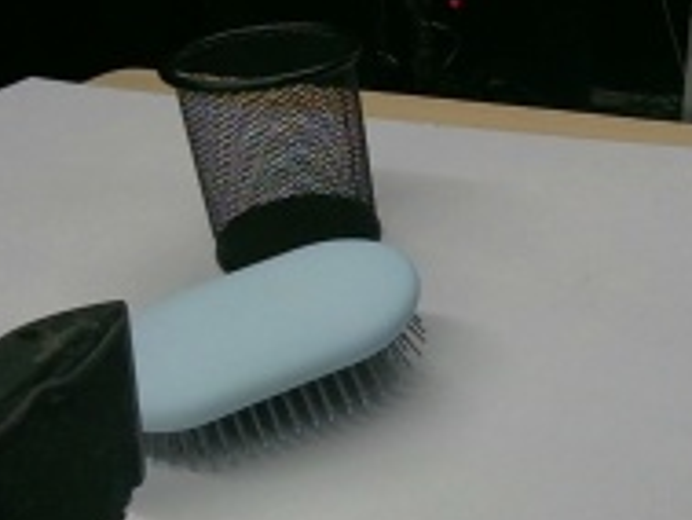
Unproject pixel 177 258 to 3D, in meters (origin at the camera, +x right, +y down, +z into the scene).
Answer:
(-0.082, -0.001, 0.413)

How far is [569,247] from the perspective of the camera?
36.8 centimetres

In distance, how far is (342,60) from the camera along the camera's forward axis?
1.113 ft

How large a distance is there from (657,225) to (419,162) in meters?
0.15

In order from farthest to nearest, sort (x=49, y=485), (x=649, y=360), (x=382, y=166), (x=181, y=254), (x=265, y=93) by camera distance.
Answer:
(x=382, y=166) → (x=181, y=254) → (x=265, y=93) → (x=649, y=360) → (x=49, y=485)

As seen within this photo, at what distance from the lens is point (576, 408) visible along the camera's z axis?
27.4 centimetres

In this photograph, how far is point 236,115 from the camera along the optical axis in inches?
13.17

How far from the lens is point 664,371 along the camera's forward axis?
0.928 ft

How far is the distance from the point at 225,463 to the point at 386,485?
0.06 meters

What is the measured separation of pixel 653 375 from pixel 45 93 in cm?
56.3

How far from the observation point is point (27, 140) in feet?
1.94

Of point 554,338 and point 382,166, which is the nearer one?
point 554,338

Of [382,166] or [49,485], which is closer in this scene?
[49,485]

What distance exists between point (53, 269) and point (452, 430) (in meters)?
0.24

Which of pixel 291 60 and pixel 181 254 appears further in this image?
pixel 181 254

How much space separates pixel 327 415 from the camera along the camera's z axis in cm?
29.1

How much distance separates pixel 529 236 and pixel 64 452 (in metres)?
0.33

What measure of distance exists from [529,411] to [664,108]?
1.92 meters

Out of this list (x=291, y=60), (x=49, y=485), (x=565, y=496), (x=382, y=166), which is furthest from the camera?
(x=382, y=166)

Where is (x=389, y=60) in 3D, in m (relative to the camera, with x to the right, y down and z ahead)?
(0.112, -0.483, 1.942)

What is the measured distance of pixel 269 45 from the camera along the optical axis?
385mm

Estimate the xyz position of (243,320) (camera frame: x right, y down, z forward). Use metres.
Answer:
(-0.034, 0.021, 0.280)

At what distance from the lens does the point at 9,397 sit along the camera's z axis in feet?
0.23
